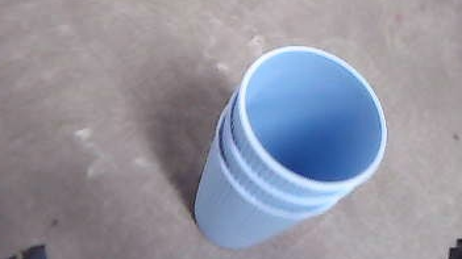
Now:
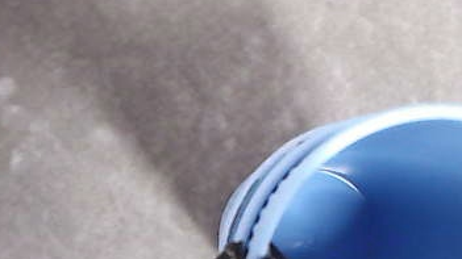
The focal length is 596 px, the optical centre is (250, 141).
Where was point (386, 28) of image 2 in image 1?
hidden
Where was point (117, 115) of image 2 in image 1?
[149, 152]
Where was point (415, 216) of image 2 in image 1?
[318, 165]
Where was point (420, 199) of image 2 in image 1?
[320, 153]
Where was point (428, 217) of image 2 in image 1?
[324, 161]
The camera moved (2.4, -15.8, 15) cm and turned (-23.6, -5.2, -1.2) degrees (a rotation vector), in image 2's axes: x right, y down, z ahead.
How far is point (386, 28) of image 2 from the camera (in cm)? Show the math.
In image 1: hidden, so can't triangulate
Estimated depth ≈ 29.0 cm
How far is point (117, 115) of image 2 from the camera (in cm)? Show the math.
In image 1: (149, 152)
Lens distortion: small
Corrected for the turn = (149, 152) rotated by (23.6, 5.2, 1.2) degrees = (201, -107)
Shift in y = -107 - 115 = -222 px
Pixels from centre = -107 - 141 = -248 px
Depth = (focal length * move down - pixels from centre * move ahead) / shift = (596 * (-15.8) - (-248) * 15) / (-222) = (-9416.8 - (-3720)) / (-222) = -5696.8 / (-222) = 25.7 cm
